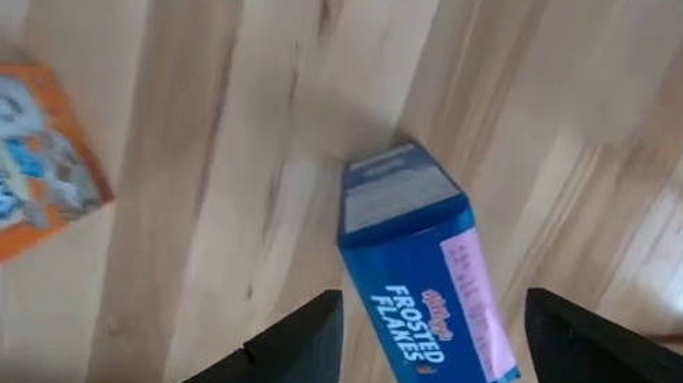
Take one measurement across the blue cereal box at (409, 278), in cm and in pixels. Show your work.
Actual size ≈ 3.9 cm
Opposite edges: (361, 295), (482, 255)
Size in pixels = sqrt((482 - 361)^2 + (295 - 255)^2) = 127 px
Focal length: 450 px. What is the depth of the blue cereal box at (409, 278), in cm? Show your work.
Distance = focal length * actual size / size in pixels = 450 * 3.9 / 127 = 13.8 cm
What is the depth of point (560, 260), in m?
0.281
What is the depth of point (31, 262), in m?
0.251
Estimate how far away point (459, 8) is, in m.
0.227
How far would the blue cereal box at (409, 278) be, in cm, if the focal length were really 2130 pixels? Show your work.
Distance = focal length * actual size / size in pixels = 2130 * 3.9 / 127 = 65.4 cm
